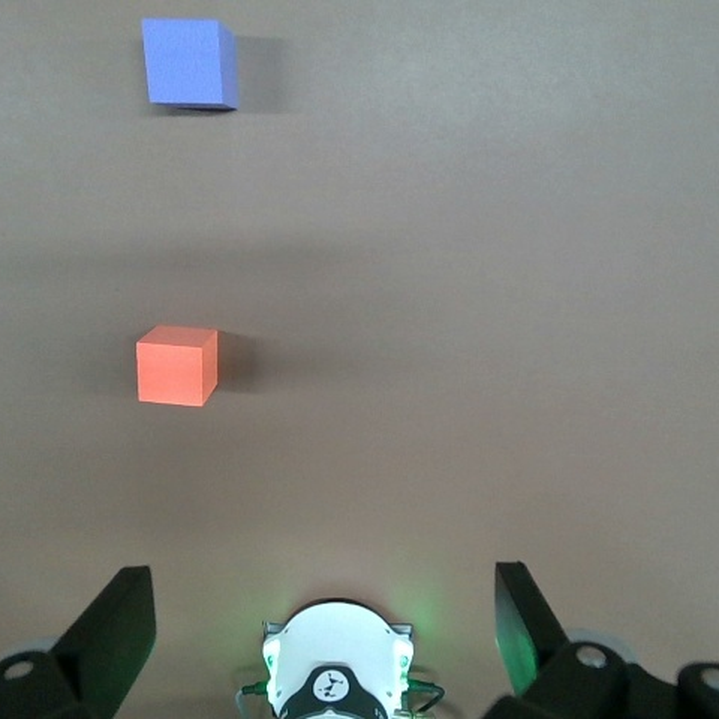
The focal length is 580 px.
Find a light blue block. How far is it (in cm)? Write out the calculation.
Position in the image: (190, 53)
Edges: (146, 63), (235, 63)
Apparent size = 235 - 146 = 89 px
True size ≈ 7.2 cm
Distance = focal length * true size / apparent size = 580 * 7.2 / 89 = 46.9 cm
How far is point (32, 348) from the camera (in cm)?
60.6
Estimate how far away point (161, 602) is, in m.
0.724
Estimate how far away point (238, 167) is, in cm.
54.0
